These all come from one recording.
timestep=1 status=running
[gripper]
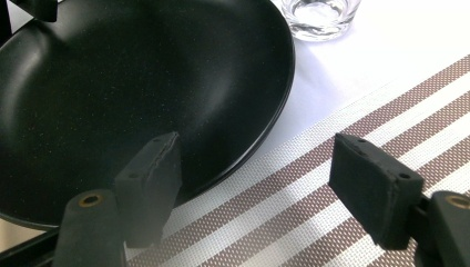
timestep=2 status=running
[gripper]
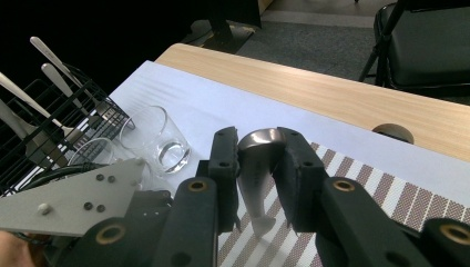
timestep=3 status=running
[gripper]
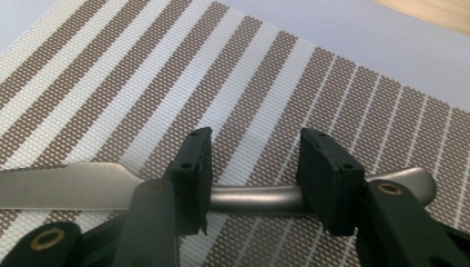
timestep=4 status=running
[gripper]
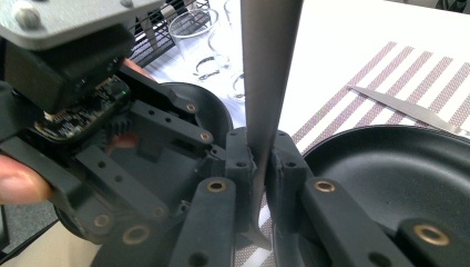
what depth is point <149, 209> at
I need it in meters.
0.101 meters
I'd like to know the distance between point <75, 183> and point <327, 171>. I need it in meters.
0.207 meters
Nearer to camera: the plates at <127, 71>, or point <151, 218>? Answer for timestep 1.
point <151, 218>
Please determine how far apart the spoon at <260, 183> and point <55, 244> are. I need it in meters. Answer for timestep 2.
0.135 meters
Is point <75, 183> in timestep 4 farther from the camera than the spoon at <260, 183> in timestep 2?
no
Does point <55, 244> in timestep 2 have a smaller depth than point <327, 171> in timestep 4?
yes
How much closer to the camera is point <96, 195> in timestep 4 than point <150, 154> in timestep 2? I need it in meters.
0.213 meters
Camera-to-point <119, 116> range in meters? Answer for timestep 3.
0.120 meters
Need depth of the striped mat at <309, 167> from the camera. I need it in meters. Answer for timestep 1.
0.155 meters
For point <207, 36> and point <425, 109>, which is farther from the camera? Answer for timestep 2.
point <207, 36>
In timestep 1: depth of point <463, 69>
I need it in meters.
0.180 meters
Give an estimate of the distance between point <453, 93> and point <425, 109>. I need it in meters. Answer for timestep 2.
0.432 meters
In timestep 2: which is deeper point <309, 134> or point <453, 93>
point <453, 93>
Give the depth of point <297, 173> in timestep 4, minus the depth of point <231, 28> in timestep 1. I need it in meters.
-0.111 meters
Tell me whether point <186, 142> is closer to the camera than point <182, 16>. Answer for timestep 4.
yes
